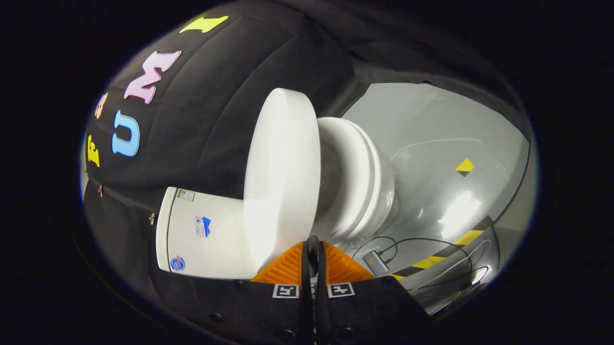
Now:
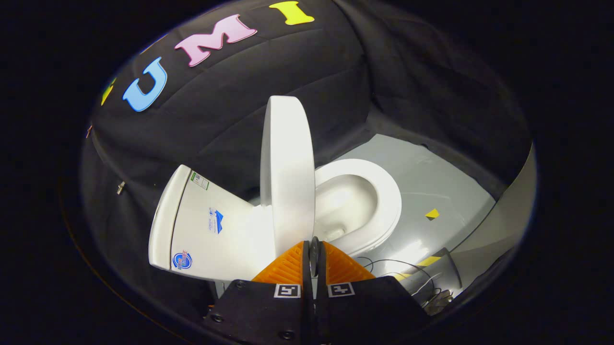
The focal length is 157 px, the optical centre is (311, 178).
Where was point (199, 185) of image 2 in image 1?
[185, 199]
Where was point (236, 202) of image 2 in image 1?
[225, 204]
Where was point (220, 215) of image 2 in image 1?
[208, 220]
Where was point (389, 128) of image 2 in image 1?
[381, 74]
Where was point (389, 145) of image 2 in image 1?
[389, 92]
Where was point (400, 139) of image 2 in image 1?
[399, 82]
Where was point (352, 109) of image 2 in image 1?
[327, 68]
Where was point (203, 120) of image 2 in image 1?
[185, 138]
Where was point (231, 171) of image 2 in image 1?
[235, 171]
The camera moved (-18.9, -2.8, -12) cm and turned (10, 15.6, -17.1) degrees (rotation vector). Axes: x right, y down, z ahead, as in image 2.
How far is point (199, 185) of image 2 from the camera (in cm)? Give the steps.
Same point in image 1: (185, 199)
Lens distortion: too large to triangulate
Estimated depth ≈ 37.1 cm
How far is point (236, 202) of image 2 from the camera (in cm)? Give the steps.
Same point in image 1: (225, 204)
Lens distortion: too large to triangulate
Estimated depth ≈ 48.0 cm
